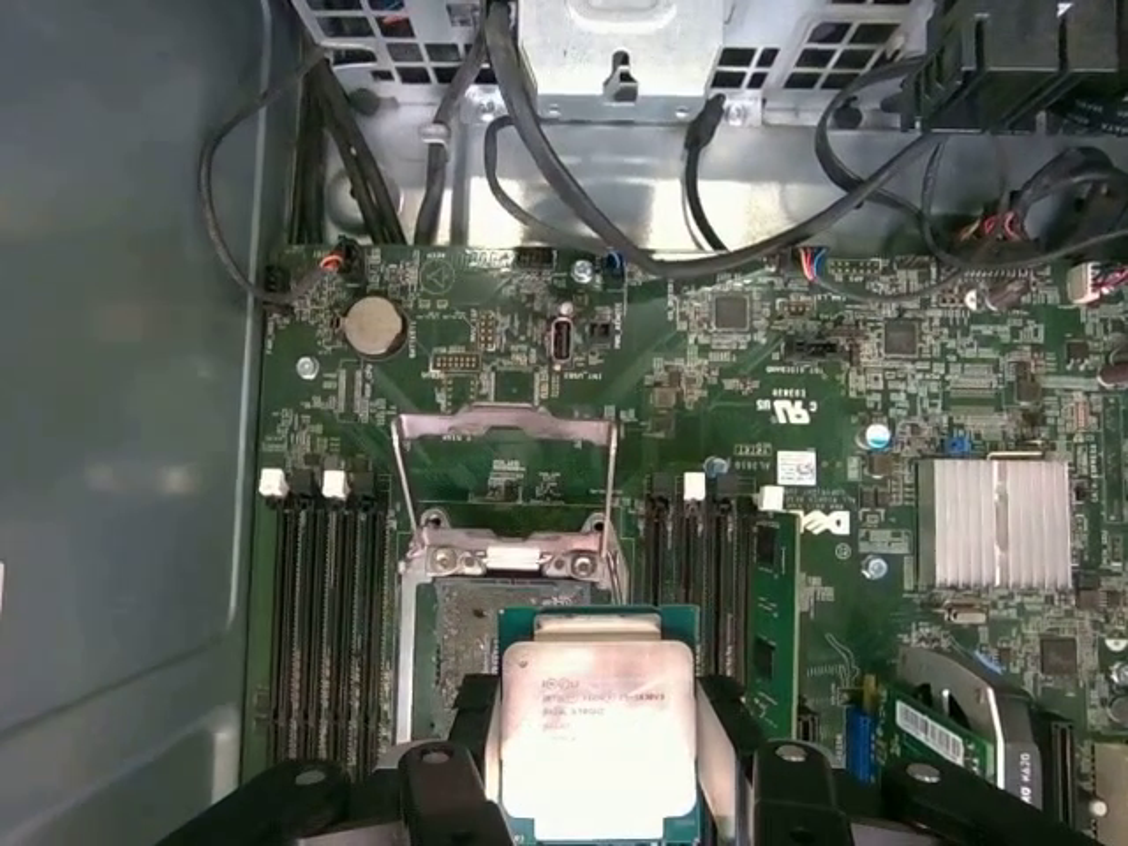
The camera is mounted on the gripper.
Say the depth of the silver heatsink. It's roughly 0.223 m from the lens.
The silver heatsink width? I'd put it at 0.046 m.
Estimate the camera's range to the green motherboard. Roughly 0.239 m.
